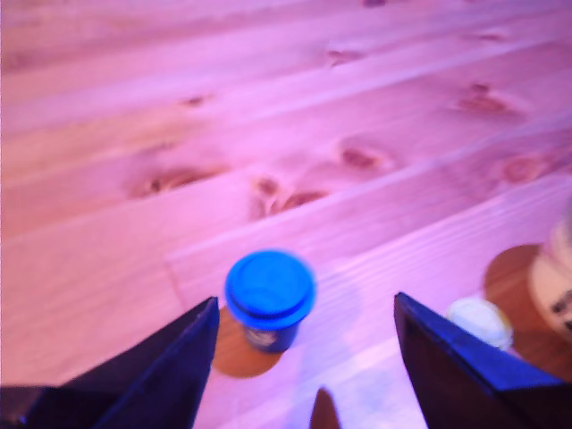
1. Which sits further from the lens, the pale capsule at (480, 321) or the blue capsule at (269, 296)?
Comparing the pale capsule at (480, 321) and the blue capsule at (269, 296), the more distant object is the pale capsule.
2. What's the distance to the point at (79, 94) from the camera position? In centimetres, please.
From where the picture was taken, the point at (79, 94) is about 31.6 cm away.
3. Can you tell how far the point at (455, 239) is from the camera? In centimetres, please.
The point at (455, 239) appears at a camera distance of 23.2 cm.
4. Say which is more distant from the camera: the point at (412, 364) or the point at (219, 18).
Measured from the camera, the farther of the point at (412, 364) and the point at (219, 18) is the point at (219, 18).
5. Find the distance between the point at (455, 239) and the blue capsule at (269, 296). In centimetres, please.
As the crow flies, the point at (455, 239) to the blue capsule at (269, 296) is 12.9 cm.
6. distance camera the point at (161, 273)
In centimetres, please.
From the viewpoint of this photo, the point at (161, 273) is 21.0 cm away.
